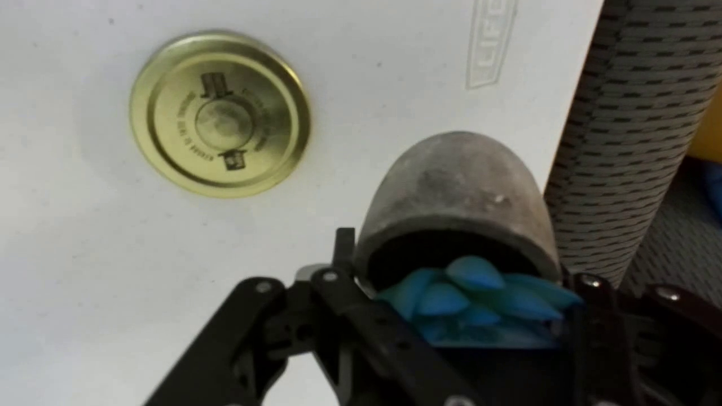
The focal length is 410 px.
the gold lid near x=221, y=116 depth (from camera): 15.7 cm.
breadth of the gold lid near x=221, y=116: 6.5 cm.
